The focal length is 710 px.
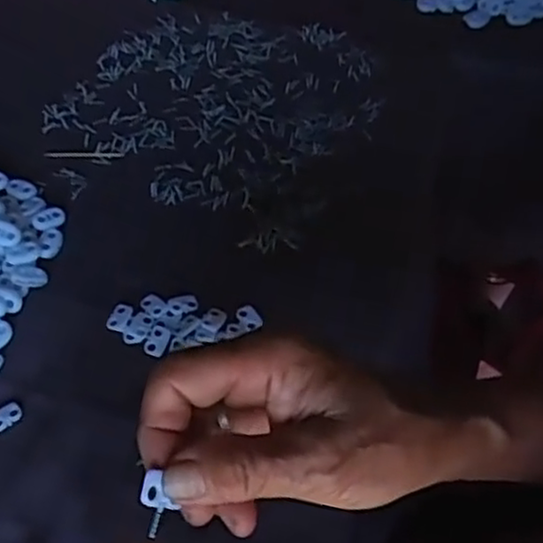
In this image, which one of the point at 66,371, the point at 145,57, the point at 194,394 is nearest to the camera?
the point at 194,394

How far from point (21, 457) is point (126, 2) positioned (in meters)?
0.417

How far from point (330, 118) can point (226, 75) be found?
93 mm

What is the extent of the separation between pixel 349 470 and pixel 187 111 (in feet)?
1.195

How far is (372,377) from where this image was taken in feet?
0.838

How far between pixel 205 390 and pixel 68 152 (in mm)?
316

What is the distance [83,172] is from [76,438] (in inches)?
7.85

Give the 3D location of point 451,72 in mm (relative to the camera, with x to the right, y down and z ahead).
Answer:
(148, -165, 595)

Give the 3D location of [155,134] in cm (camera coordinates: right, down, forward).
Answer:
(-8.7, -10.2, 52.1)

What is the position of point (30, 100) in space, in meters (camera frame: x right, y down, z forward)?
(-0.186, -0.132, 0.535)

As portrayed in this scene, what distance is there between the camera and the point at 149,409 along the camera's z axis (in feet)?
0.806

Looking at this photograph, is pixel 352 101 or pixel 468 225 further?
pixel 468 225

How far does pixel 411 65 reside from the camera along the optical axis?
59.1 cm

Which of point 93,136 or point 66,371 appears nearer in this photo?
point 66,371

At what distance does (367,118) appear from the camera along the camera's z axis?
1.781ft

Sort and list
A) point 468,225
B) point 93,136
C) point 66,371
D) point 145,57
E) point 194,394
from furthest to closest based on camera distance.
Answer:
point 468,225 → point 145,57 → point 93,136 → point 66,371 → point 194,394

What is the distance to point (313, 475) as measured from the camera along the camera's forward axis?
23.5 centimetres

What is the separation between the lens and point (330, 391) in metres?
0.245

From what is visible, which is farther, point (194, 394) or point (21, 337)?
point (21, 337)

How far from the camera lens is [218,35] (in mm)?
590

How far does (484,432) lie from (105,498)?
20.2 centimetres

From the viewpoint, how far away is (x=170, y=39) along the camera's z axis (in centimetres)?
58.4

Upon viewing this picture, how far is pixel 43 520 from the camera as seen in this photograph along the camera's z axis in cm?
36.4
